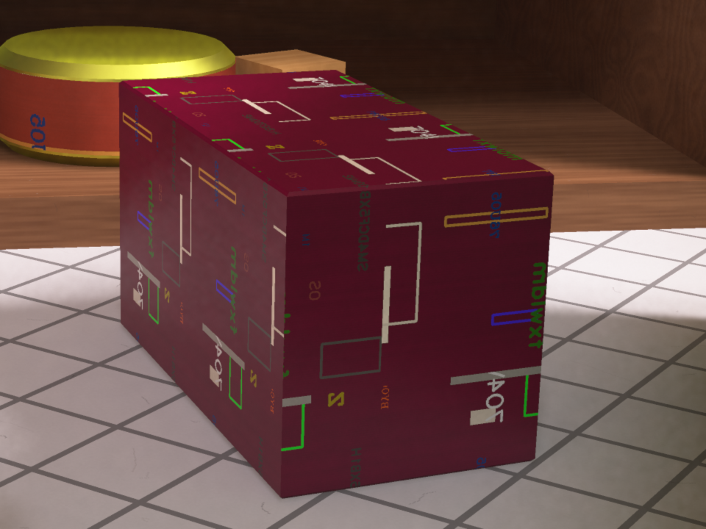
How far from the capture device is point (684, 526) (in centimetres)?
38.2

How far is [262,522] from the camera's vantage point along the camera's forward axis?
0.38 m

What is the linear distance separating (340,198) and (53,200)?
0.685ft

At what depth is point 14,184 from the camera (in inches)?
22.56

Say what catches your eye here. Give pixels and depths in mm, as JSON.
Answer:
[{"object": "box", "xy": [334, 275], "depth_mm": 377}]

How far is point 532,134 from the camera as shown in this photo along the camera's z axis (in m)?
0.67

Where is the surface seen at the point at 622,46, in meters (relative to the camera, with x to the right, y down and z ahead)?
(0.107, -0.086, 0.699)

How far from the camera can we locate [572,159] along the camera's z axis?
2.066 feet

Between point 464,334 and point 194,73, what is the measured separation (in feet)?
0.76

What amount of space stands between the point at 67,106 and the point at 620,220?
191 mm

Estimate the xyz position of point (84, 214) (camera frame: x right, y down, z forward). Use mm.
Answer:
(-86, -16, 563)

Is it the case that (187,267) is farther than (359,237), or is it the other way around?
(187,267)

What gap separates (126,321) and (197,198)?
0.08 meters

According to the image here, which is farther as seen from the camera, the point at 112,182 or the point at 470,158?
the point at 112,182

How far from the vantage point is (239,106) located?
44.8 cm

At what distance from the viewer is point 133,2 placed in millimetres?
824

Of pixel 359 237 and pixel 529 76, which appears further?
pixel 529 76

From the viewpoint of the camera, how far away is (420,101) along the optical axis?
0.72 m
